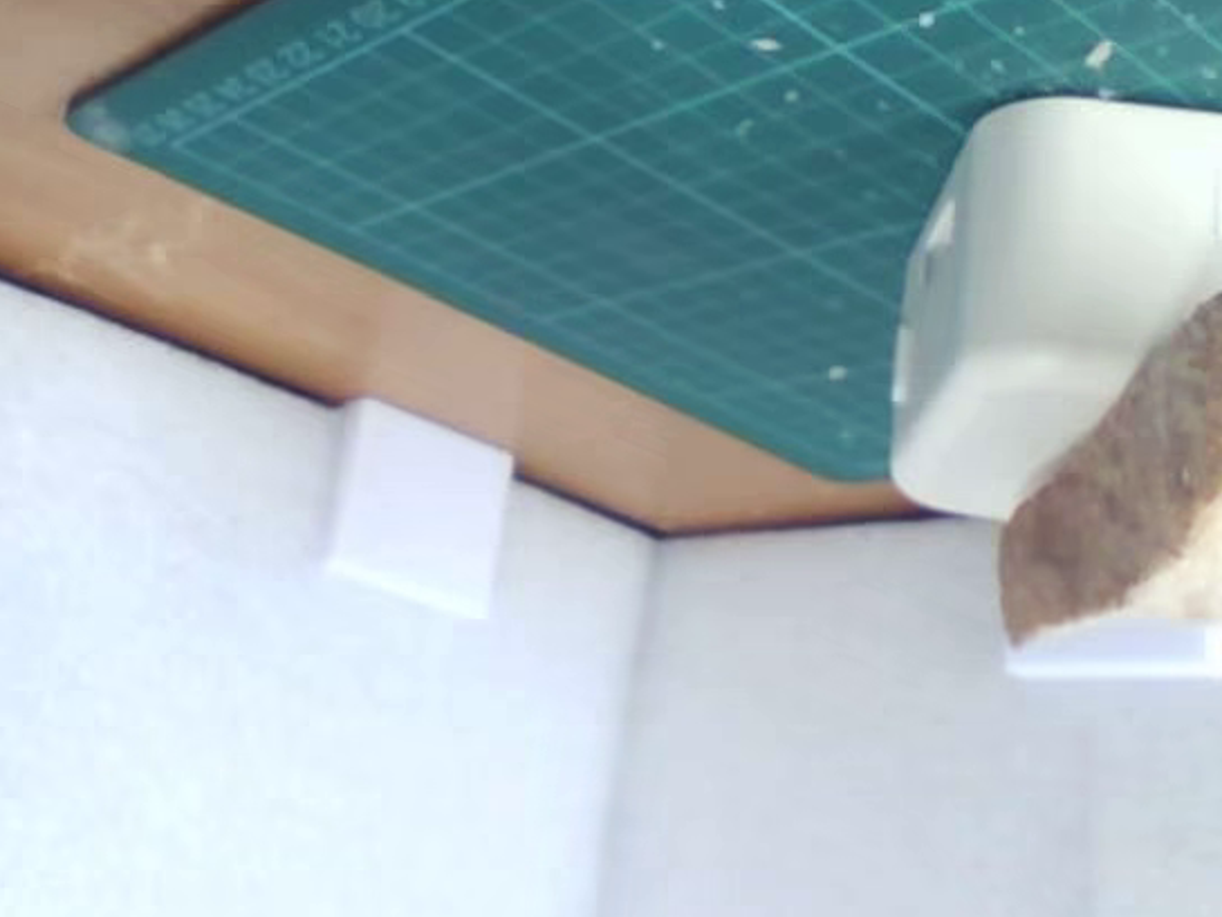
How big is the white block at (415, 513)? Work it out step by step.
Real size ≈ 6.6 cm
Endpoints: (402, 595), (431, 422)
Apparent size = √((431 − 402)² + (595 − 422)²) = 175 px
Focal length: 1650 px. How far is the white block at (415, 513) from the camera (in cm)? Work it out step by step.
Distance from the camera = focal length × real size / apparent size = 1650 × 6.6 / 175 = 62.2 cm
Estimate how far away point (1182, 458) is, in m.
0.283
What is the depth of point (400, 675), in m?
0.629
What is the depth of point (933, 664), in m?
0.595
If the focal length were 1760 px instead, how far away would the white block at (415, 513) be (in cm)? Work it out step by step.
Distance from the camera = focal length × real size / apparent size = 1760 × 6.6 / 175 = 66.4 cm
